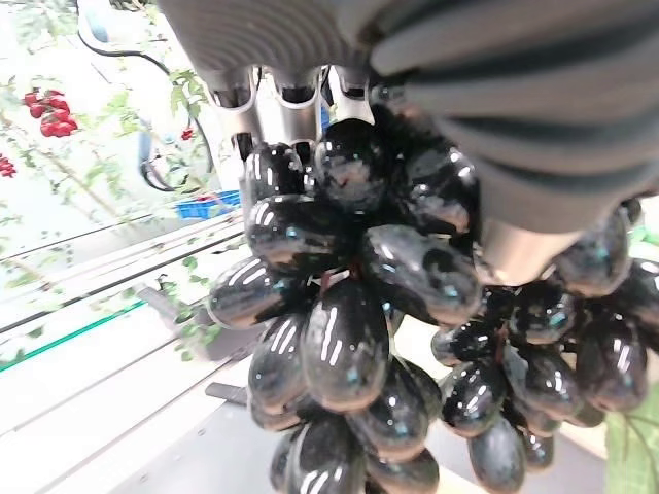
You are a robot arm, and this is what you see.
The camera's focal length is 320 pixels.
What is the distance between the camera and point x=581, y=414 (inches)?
3.8
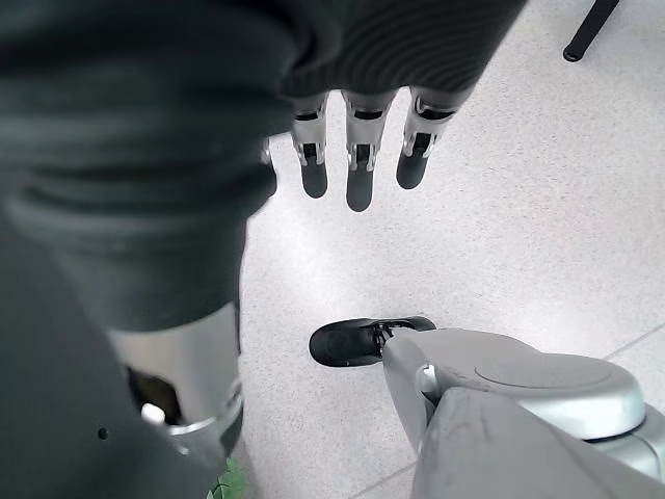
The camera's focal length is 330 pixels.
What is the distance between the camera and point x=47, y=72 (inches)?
1.7
